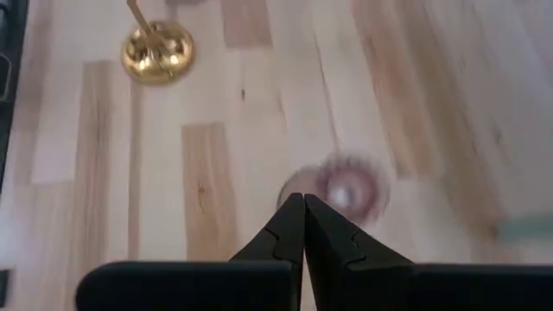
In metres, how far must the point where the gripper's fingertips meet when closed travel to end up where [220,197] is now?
0.132

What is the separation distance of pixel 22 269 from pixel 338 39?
0.327m

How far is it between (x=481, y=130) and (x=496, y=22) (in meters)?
0.128

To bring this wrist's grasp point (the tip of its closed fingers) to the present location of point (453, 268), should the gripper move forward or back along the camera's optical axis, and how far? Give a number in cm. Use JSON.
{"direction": "back", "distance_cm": 7.4}

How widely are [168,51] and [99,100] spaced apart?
0.075 m

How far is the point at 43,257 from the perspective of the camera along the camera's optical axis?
20.9 centimetres

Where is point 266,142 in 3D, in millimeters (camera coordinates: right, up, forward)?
(-9, 13, 243)

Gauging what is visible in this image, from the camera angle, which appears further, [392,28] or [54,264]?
[392,28]

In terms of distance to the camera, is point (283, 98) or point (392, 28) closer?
point (283, 98)

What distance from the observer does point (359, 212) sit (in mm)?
228

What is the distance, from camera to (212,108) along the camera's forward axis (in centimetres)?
25.1

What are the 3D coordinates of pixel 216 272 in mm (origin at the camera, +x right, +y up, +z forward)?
(-8, -14, 35)

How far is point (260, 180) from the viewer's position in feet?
0.763

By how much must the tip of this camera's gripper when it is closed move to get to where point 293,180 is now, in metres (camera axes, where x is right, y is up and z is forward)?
(0.003, 0.000, 0.125)

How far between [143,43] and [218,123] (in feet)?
0.326

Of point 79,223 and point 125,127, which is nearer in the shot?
point 79,223

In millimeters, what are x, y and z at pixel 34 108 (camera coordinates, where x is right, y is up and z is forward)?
(-213, 43, 244)

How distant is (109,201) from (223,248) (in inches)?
3.90

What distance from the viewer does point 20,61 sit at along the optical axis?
25.5cm

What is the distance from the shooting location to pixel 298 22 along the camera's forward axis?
0.925 ft

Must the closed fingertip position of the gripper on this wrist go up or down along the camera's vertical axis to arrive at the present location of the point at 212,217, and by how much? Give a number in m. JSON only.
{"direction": "down", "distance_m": 0.029}

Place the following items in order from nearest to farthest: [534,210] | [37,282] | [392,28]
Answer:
[37,282] → [534,210] → [392,28]

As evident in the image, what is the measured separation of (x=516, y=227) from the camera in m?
0.229

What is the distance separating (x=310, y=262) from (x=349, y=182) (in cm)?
15.6

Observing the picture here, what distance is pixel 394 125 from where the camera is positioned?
0.252 meters

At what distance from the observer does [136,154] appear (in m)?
0.235

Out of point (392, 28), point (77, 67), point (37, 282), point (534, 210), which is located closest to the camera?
point (37, 282)
